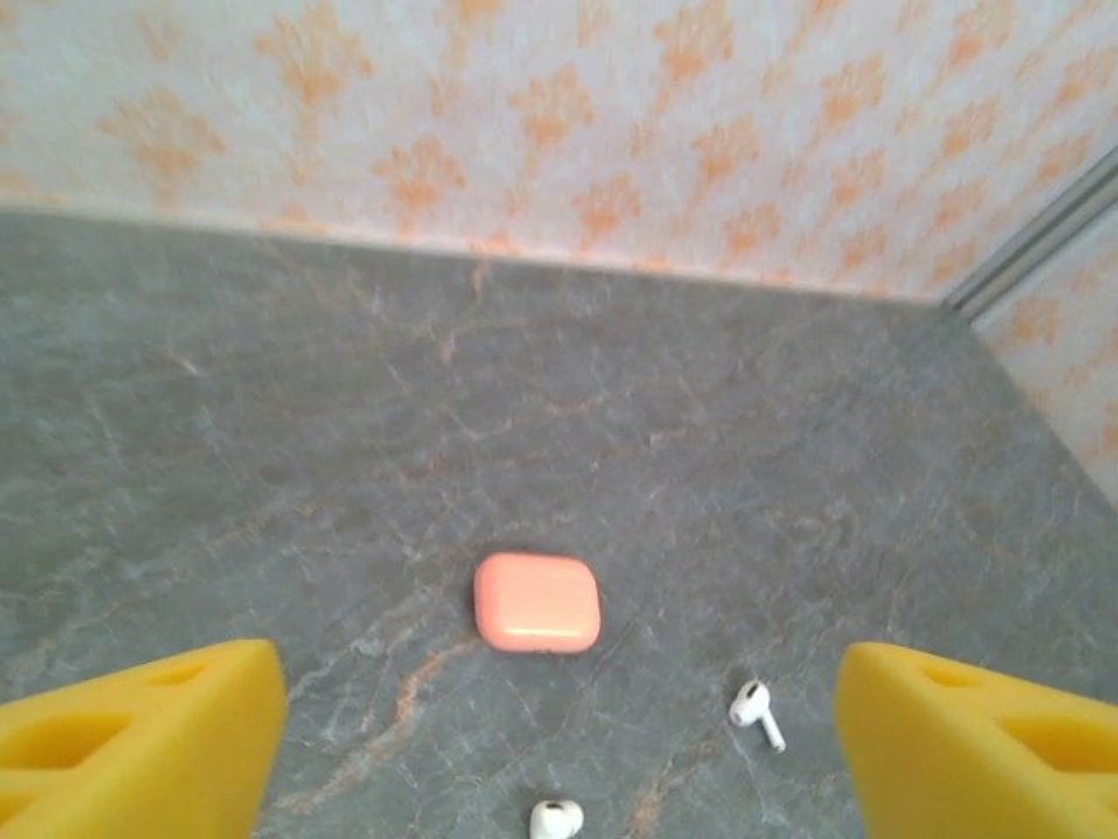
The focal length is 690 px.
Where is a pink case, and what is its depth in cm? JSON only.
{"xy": [533, 602], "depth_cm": 30.8}
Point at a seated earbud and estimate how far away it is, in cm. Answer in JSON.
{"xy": [752, 707], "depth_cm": 33.1}
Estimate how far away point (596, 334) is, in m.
0.470
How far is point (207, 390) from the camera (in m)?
0.330
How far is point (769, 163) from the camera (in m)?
0.517
